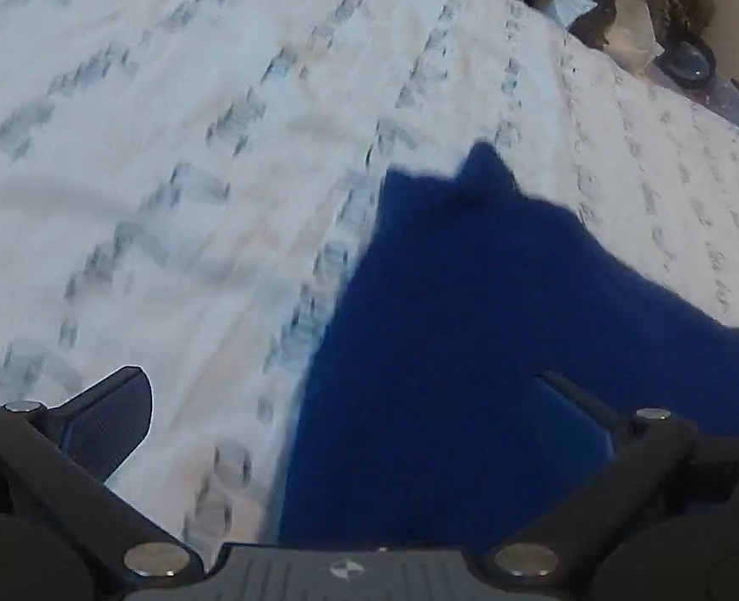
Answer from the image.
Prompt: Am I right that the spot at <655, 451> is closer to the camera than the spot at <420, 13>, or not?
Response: Yes

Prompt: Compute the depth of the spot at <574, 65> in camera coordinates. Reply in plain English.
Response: Maybe 56.0cm.

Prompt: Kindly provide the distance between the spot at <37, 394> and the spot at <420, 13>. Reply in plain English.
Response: It's about 41.4cm.

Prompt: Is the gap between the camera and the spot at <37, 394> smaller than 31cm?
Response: Yes

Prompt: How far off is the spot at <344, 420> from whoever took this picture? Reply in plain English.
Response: I'd say 19.4cm.

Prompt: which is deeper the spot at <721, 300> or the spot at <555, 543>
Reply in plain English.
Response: I think the spot at <721, 300>.

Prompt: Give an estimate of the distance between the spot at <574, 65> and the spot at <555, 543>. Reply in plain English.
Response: Somewhere around 58.3cm.

